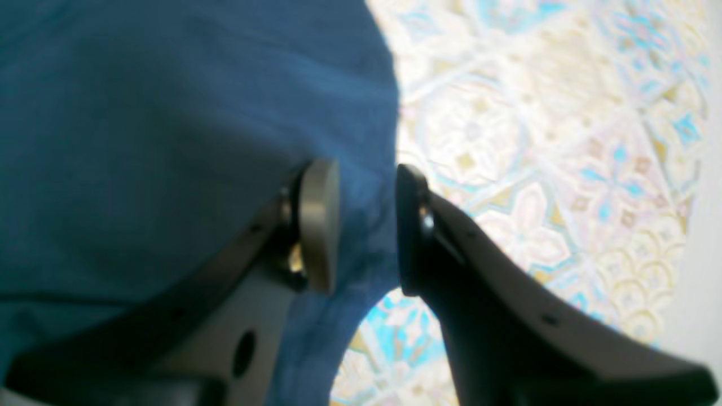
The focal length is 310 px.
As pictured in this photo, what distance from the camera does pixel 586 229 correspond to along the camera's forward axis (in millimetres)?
243

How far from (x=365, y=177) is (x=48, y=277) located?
0.19 m

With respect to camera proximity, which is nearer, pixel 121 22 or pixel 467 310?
pixel 467 310

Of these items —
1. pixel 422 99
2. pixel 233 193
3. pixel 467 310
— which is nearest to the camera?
pixel 467 310

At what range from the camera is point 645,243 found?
0.25 m

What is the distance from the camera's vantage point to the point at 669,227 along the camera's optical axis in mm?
253

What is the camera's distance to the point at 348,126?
202mm

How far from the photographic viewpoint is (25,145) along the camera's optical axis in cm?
19.6

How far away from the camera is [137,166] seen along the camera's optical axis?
0.20 m

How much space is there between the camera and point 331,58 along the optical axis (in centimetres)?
22.4

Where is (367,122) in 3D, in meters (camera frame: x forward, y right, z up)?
(0.211, 0.005, 0.055)

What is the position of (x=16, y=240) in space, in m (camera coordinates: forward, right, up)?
(0.182, -0.207, -0.022)

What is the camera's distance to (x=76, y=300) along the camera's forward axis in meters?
0.18

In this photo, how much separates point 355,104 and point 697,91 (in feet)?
0.98

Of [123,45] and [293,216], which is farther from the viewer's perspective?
[123,45]

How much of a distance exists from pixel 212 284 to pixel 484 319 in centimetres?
5.8

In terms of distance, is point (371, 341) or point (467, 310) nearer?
point (467, 310)

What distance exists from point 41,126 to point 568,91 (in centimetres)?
37.9

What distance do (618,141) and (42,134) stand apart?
419 mm

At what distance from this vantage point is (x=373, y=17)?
229 millimetres

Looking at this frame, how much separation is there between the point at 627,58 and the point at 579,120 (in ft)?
0.24

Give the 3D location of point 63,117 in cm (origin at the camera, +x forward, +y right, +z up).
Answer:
(20.0, -19.5, 5.7)

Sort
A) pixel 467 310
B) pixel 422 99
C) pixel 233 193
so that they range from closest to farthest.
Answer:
pixel 467 310 → pixel 233 193 → pixel 422 99
